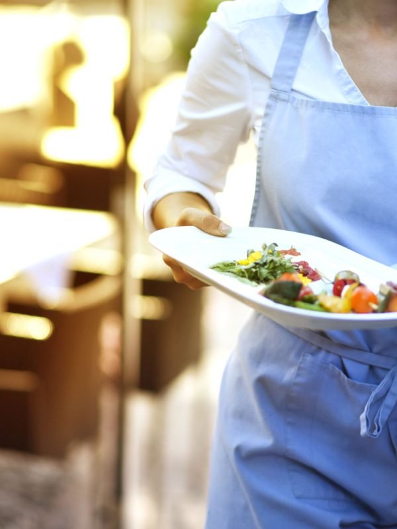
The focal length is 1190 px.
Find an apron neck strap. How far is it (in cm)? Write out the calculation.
Location: (291, 51)
Endpoints: (278, 90), (306, 13)
Span in the image = sqrt((306 - 278)^2 + (90 - 13)^2) = 82 px
True span: about 14.1 cm
Depth = focal length * true span / span in the image = 1190 * 14.1 / 82 = 204.6 cm
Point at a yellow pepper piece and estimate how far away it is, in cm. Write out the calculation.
Location: (335, 303)
Endpoints: (318, 299), (351, 308)
Span in the image = sqrt((351 - 318)^2 + (308 - 299)^2) = 34 px
True span: about 5.0 cm
Depth = focal length * true span / span in the image = 1190 * 5.0 / 34 = 175.0 cm
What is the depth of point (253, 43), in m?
2.07
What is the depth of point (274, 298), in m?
1.75
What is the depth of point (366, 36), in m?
2.07
